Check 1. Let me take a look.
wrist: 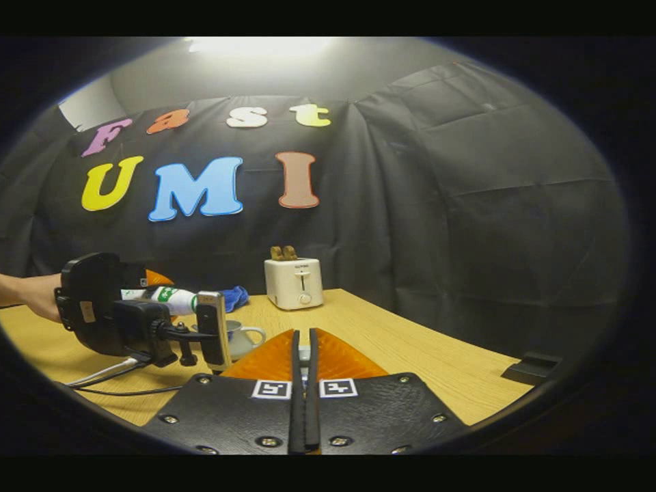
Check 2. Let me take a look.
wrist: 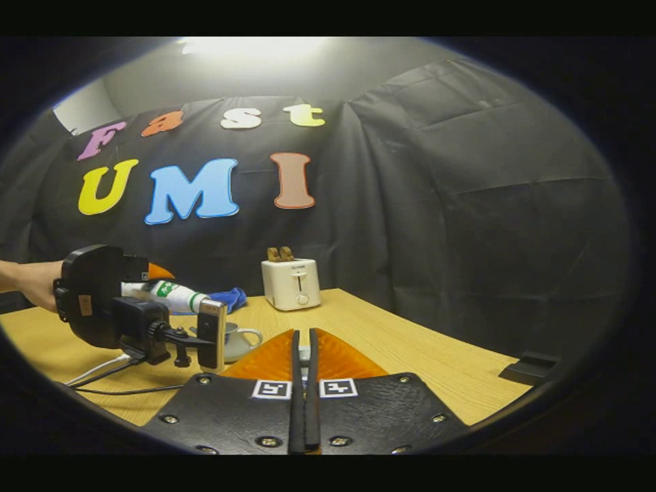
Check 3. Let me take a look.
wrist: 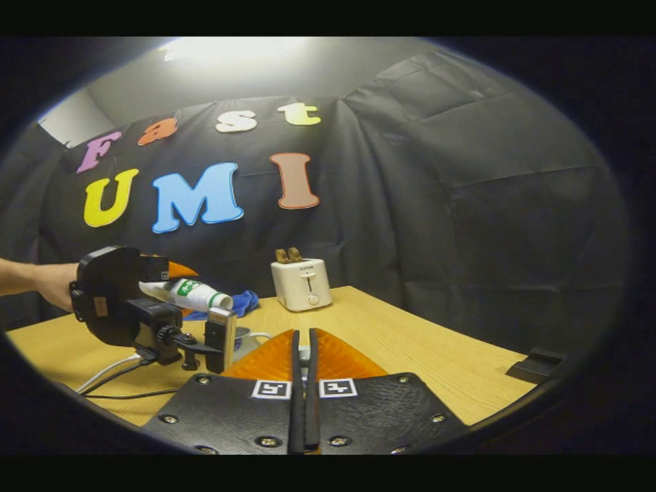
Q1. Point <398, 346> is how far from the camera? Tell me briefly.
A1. 29.0cm from the camera.

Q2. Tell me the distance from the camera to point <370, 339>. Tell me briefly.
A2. Roughly 33.2cm.

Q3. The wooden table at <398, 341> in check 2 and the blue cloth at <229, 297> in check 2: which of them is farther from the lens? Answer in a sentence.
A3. The blue cloth is further.

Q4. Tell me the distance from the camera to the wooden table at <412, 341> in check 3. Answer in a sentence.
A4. It's about 29.8cm away.

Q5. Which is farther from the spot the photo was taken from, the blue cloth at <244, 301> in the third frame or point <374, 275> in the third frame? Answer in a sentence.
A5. The more distant is point <374, 275> in the third frame.

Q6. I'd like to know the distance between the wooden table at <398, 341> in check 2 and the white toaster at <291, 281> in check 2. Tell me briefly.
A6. Close to 31.6cm.

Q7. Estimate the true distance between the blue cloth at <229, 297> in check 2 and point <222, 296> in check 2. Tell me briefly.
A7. Close to 2.1cm.

